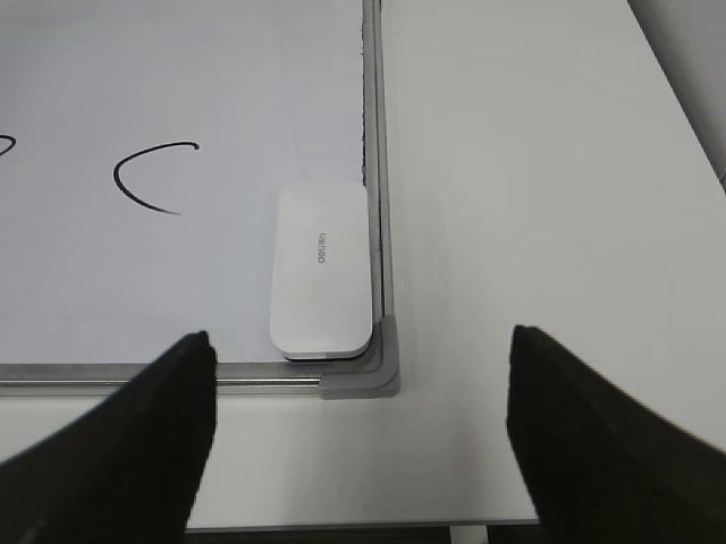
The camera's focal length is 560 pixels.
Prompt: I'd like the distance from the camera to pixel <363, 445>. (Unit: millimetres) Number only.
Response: 320

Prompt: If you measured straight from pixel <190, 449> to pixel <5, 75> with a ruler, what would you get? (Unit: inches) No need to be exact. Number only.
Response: 21

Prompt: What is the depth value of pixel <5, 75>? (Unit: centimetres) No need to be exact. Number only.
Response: 50

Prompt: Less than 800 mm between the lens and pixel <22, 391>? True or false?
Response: true

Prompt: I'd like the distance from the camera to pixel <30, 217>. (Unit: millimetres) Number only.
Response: 411

